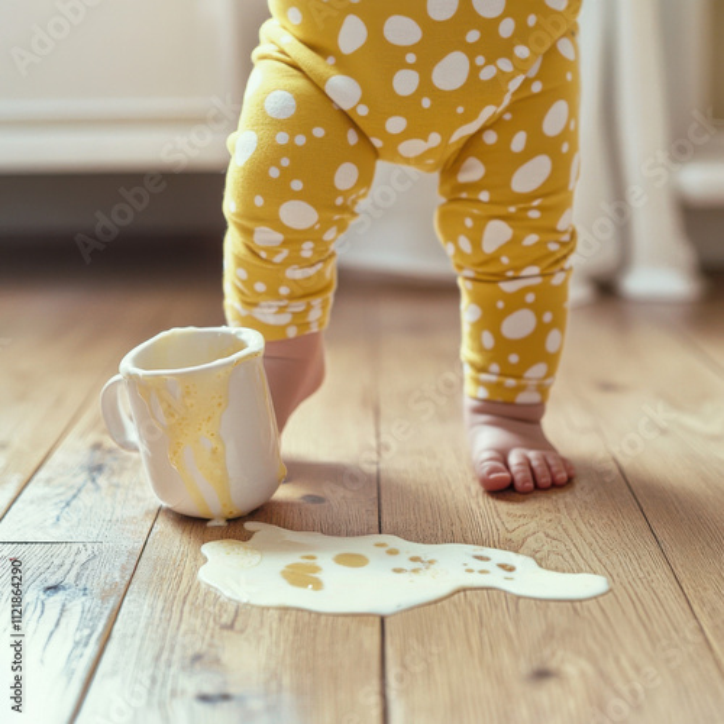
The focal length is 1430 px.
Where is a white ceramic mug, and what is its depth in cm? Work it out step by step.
Position in the image: (199, 419)
Endpoints: (161, 333), (242, 514)
Size in pixels = √((242 − 161)² + (514 − 333)²) = 198 px
Actual size ≈ 10.7 cm
Depth = focal length × actual size ÷ size in pixels = 1430 × 10.7 ÷ 198 = 77.3 cm
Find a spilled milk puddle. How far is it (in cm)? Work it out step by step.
Position in the image: (372, 571)
Endpoints: (201, 568), (607, 582)
Size in pixels = √((607 − 201)² + (582 − 568)²) = 406 px
Actual size ≈ 20.7 cm
Depth = focal length × actual size ÷ size in pixels = 1430 × 20.7 ÷ 406 = 72.9 cm
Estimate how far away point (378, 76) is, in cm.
79.3
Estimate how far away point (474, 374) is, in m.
0.88
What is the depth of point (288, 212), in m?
0.80
